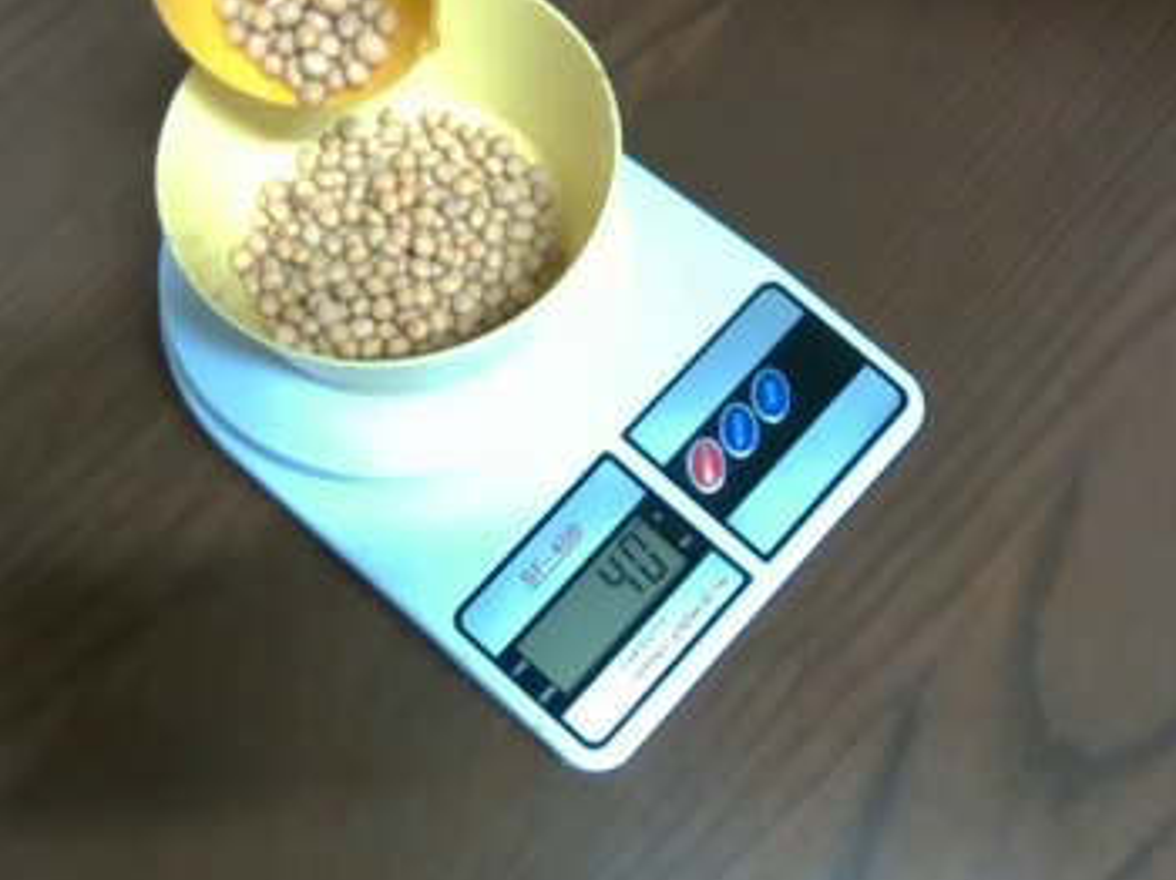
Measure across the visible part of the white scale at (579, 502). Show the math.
True span ≈ 15.0 cm
Edges: (351, 558), (673, 193)
Span in pixels = √((673 - 351)² + (558 - 193)²) = 487 px
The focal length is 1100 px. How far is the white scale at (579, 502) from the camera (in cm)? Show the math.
Depth = focal length · true span / span in pixels = 1100 · 15.0 / 487 = 33.9 cm
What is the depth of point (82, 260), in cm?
37.5
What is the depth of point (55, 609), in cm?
34.3
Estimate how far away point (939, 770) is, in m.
0.305
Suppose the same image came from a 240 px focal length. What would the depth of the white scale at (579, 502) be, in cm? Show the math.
Depth = focal length · true span / span in pixels = 240 · 15.0 / 487 = 7.4 cm
